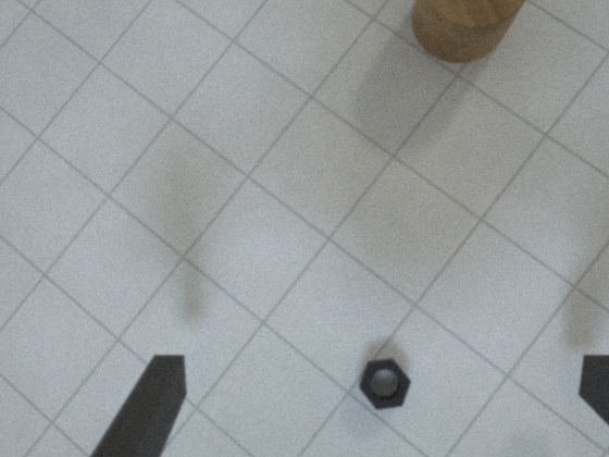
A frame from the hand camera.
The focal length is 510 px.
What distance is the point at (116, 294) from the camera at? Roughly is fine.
16 cm.
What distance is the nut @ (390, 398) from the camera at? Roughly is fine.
14 cm.
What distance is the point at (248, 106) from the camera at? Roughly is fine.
17 cm.
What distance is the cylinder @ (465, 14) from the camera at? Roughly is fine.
14 cm.
